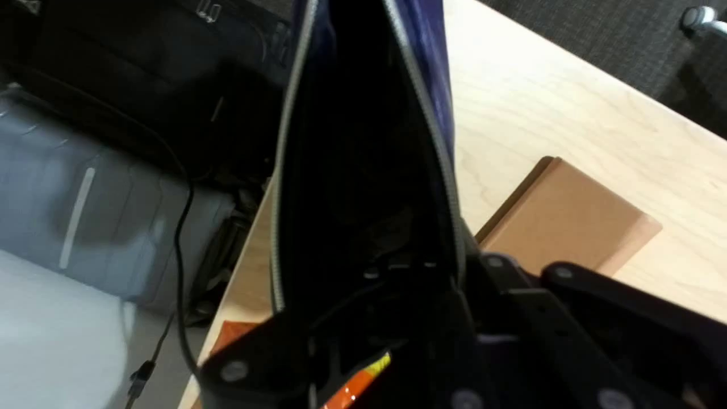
Query: which one closer to camera, the spot at pixel [546, 158] or the spot at pixel [255, 44]?
Result: The closer one is the spot at pixel [546, 158].
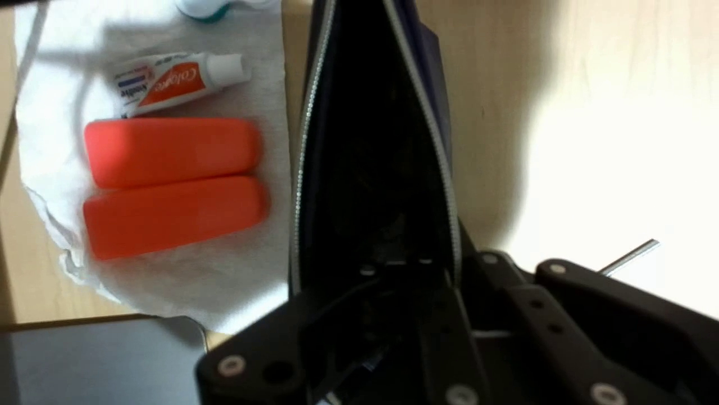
Query: which one closer to camera, the spot at pixel [335, 373] or the spot at pixel [80, 176]?
Result: The closer one is the spot at pixel [335, 373].
